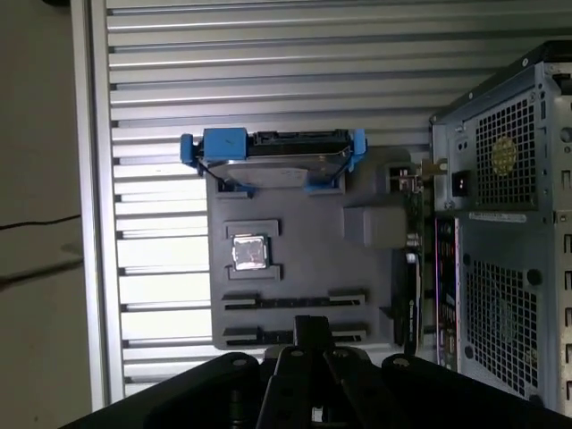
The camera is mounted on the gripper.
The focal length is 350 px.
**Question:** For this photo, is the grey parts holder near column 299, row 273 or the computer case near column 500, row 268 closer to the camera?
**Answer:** For the grey parts holder near column 299, row 273 versus the computer case near column 500, row 268, closer to the camera is the computer case.

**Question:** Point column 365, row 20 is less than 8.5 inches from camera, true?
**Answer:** no

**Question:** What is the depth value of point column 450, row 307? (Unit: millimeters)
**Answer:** Seen from the camera, point column 450, row 307 lies at a depth of 341 millimeters.

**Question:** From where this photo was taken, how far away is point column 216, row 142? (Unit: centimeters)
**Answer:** The camera sees point column 216, row 142 at a depth of 21.9 centimeters.

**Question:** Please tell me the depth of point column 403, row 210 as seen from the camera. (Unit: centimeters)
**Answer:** The depth of point column 403, row 210 is 23.5 centimeters.

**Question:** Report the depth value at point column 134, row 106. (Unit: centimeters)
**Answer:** Looking through the camera, point column 134, row 106 is about 37.7 centimeters away.

